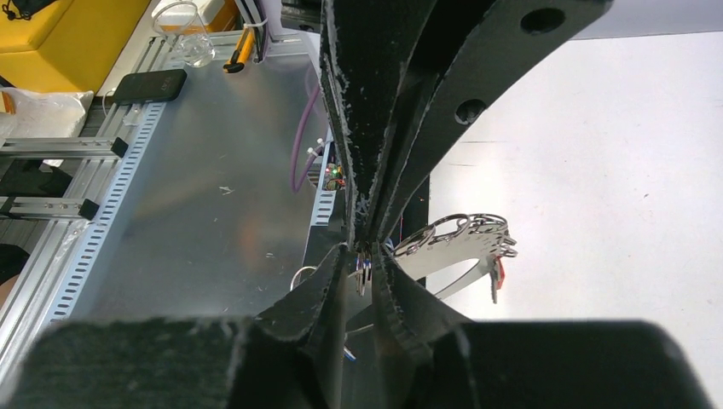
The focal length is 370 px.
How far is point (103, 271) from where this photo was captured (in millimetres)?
554

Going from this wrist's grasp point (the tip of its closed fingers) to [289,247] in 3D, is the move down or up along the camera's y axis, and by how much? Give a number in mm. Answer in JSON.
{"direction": "down", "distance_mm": 38}

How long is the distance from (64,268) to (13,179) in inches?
10.08

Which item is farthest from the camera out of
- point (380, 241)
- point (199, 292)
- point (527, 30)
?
point (199, 292)

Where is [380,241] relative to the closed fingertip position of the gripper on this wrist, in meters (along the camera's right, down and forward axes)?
(0.009, -0.004, 0.001)

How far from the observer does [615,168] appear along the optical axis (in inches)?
19.23

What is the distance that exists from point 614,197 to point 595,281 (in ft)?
0.397

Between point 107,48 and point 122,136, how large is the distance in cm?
195.8

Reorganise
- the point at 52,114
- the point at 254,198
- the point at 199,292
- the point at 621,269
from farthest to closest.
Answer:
the point at 52,114 → the point at 254,198 → the point at 199,292 → the point at 621,269

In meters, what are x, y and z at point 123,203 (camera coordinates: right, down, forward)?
(-0.399, -0.007, 0.610)

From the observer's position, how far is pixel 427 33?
0.283 ft

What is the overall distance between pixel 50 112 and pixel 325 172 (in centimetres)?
230.2

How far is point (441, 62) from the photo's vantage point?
0.093 meters

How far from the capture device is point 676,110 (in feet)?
1.682

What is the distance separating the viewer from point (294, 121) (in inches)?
24.72

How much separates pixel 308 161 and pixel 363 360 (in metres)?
0.305

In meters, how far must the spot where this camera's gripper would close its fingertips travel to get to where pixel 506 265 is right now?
0.358

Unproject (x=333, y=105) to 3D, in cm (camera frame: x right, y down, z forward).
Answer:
(-0.8, -3.1, 11.0)

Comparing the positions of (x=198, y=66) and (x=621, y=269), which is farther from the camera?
(x=198, y=66)

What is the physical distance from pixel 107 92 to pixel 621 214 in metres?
2.514

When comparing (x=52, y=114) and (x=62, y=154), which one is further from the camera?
(x=52, y=114)

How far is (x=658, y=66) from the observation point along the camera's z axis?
0.552m

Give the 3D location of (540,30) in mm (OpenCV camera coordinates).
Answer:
(39, -39, 79)

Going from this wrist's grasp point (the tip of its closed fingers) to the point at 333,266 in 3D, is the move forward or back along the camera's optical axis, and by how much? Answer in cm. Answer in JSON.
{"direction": "back", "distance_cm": 3.3}

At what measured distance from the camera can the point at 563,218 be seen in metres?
0.469

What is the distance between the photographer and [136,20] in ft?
7.601

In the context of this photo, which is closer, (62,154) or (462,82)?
(462,82)
